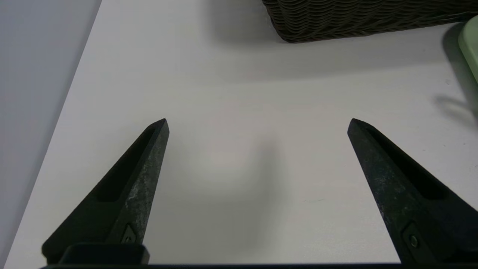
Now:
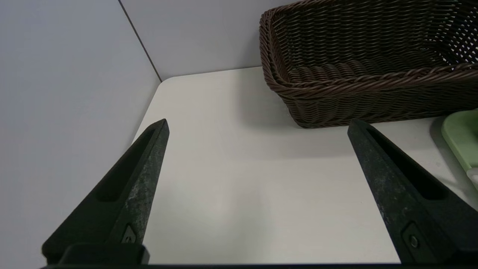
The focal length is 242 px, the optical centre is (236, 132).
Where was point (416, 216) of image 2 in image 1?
on the gripper
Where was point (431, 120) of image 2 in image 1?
[445, 27]
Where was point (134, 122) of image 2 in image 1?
[78, 42]
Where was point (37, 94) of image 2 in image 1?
out of view
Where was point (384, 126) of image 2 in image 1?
[388, 37]
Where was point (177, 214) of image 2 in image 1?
hidden
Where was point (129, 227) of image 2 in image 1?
on the gripper
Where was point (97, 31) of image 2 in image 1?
out of view
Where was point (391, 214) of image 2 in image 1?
on the gripper
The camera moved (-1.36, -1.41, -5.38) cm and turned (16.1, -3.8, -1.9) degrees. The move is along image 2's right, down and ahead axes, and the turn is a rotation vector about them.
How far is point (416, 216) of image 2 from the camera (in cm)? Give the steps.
Match in image 1: it moves with the camera, so can't triangulate
Depth by eye ≈ 7.2 cm
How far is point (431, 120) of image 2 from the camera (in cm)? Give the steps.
Match in image 1: (445, 27)
Lens distortion: small
With the camera's turn undone = (445, 27) rotated by (-16.1, 3.8, 1.9) degrees = (460, 104)
Disparity in x = 460 - 431 = 29 px
Pixels from centre = 460 - 236 = 224 px
Depth = (focal length · move right - pixels from centre · move ahead) / disparity = (242 · (-1.36) - 224 · (-5.38)) / 29 = (-329.12 - (-1205.12)) / 29 = 876 / 29 = 30.2 cm
